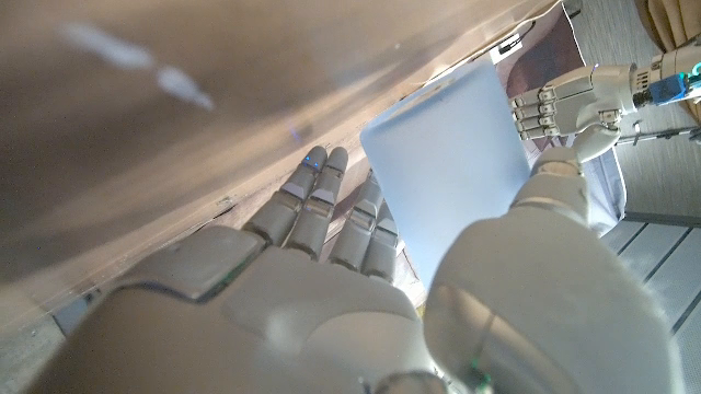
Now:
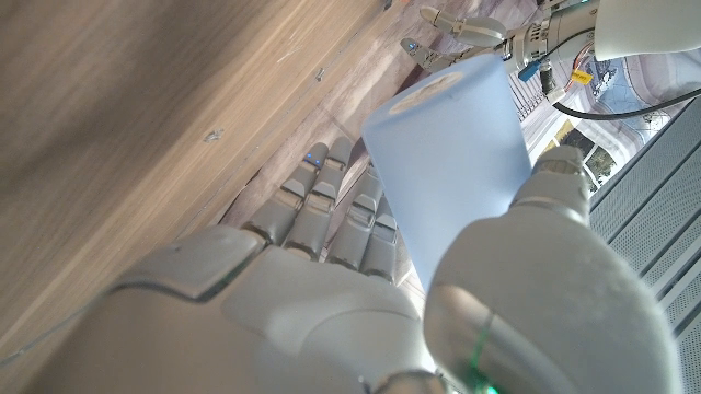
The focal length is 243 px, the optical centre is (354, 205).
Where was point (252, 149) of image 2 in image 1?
[241, 195]
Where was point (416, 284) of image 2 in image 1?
hidden
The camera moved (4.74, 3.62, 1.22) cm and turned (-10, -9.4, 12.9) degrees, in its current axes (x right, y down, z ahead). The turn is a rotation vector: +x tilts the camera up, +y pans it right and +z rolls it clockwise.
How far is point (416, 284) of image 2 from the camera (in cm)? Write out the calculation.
Same point in image 1: hidden, so can't triangulate
Estimated depth ≈ 81.4 cm
